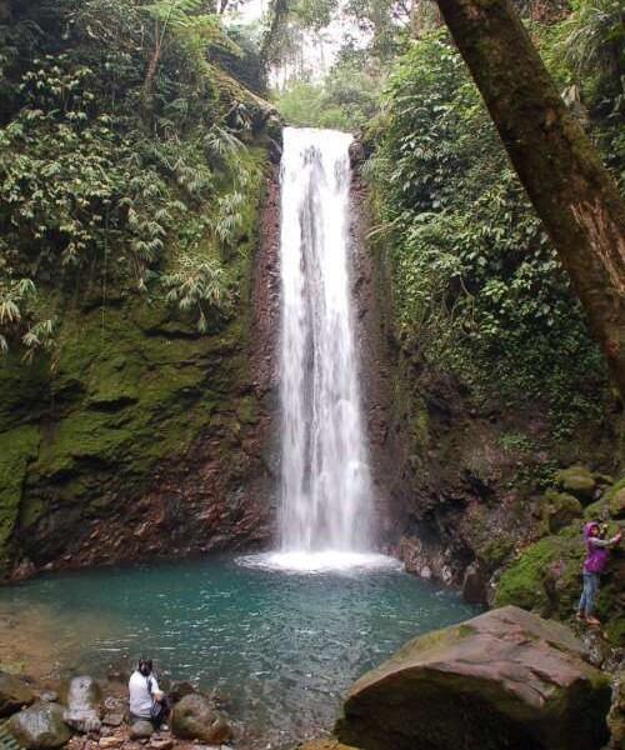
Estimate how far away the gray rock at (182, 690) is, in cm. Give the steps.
Edge pixels: (168, 701), (194, 686)
Real size: about 32.6 cm
Apparent size = sqrt((194 - 168)^2 + (701 - 686)^2) = 30 px
Focal length: about 630 px
Distance from the camera = focal length * real size / apparent size = 630 * 32.6 / 30 = 684.6 cm
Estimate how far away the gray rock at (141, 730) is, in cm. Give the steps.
Edge pixels: (129, 729), (154, 729)
Real size: about 24.6 cm
Apparent size = 154 - 129 = 25 px
Distance from the camera = focal length * real size / apparent size = 630 * 24.6 / 25 = 619.9 cm
